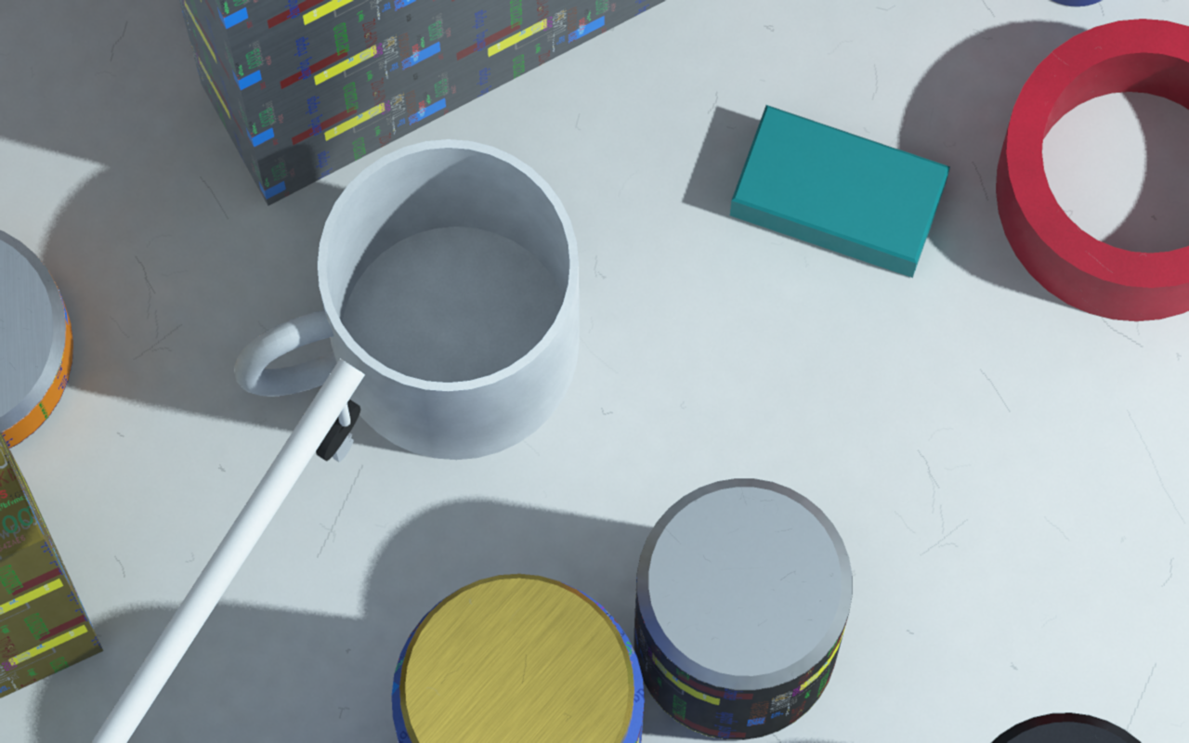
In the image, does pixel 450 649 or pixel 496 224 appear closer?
pixel 450 649

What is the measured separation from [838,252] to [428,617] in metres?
0.256

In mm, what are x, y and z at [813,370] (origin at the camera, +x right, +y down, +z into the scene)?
(81, -1, 1760)

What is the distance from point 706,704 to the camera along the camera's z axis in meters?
1.663

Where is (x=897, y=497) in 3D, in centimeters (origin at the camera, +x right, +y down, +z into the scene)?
(11.1, 4.6, 174.9)

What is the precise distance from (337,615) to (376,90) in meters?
0.192

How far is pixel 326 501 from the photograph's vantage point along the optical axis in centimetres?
174.8

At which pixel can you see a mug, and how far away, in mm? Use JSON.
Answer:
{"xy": [440, 302], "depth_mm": 1762}

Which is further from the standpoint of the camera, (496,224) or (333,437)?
(496,224)

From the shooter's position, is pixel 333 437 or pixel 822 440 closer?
pixel 333 437

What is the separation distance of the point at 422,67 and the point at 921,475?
0.237 metres

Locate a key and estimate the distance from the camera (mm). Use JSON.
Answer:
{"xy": [339, 436], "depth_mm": 1524}

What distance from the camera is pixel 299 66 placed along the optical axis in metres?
1.644

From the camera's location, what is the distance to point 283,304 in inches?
69.54

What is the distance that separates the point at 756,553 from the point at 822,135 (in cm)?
19.8

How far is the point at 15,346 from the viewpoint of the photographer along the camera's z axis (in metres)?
1.726

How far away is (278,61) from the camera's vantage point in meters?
1.628

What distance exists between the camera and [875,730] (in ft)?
5.668

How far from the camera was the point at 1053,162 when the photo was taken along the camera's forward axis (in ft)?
5.839
